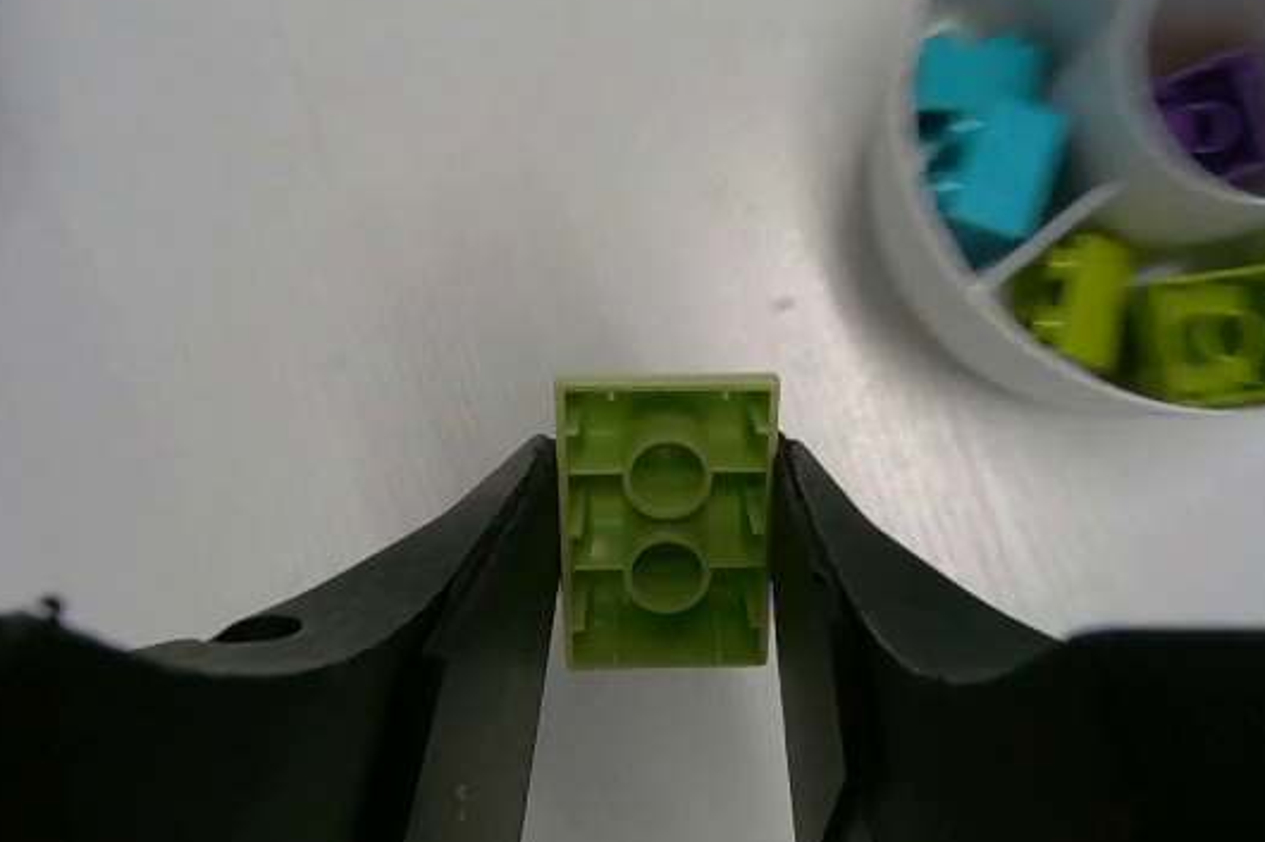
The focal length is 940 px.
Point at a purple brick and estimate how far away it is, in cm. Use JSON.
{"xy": [1220, 110], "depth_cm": 23.1}
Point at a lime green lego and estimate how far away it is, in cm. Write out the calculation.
Pixel: (664, 456)
Endpoints: (667, 378), (667, 666)
Size in the image = 666 - 378 = 288 px
Real size: about 4.4 cm
Depth = focal length * real size / size in the image = 940 * 4.4 / 288 = 14.4 cm
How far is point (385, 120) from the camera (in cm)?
33.2
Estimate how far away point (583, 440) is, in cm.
13.7
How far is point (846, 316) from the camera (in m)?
0.316
